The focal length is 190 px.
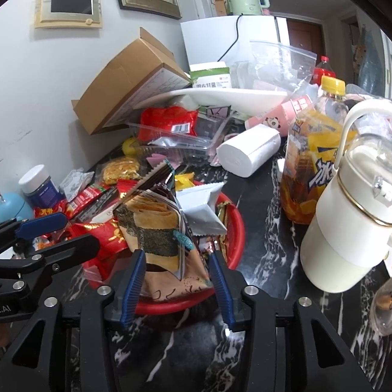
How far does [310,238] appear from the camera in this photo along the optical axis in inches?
6.56

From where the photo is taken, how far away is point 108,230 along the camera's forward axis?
137 millimetres

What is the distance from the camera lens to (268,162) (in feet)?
1.209

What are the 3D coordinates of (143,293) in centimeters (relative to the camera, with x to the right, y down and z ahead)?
(-4.3, 8.3, 13.7)

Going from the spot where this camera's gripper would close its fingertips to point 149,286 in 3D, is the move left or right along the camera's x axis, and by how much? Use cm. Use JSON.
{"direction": "left", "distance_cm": 2.4}

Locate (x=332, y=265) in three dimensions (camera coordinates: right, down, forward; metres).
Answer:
(0.133, 0.063, 0.133)

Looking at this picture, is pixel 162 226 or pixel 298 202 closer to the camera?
pixel 162 226

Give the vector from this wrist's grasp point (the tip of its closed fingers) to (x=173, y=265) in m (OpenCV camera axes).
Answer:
(-0.004, 0.007, -0.001)

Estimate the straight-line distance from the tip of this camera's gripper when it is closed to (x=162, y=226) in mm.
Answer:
25

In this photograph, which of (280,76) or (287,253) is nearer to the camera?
(287,253)

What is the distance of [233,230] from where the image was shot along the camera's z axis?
18.3 cm

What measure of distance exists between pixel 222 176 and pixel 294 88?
1.067 ft

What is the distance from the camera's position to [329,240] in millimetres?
130

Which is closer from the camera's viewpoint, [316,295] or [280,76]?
[316,295]

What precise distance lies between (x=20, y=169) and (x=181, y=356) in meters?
0.462

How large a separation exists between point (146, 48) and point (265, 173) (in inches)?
13.00

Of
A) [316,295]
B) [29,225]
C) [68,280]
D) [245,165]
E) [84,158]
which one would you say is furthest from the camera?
[84,158]

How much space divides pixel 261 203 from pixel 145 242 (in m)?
0.208

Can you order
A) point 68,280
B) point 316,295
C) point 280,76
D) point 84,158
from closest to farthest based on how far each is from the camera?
point 316,295 → point 68,280 → point 280,76 → point 84,158

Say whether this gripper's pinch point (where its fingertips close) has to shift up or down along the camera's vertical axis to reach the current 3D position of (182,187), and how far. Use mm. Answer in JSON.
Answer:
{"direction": "up", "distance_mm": 53}

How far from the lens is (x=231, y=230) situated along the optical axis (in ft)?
0.609

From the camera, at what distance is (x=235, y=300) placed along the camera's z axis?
0.070m

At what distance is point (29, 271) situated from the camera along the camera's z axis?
2.44 inches

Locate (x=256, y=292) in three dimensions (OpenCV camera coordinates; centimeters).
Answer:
(2.9, 4.3, 7.4)

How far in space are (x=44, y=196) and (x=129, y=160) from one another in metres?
0.207

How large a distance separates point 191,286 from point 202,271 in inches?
0.61

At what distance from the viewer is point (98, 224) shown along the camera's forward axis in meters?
0.137
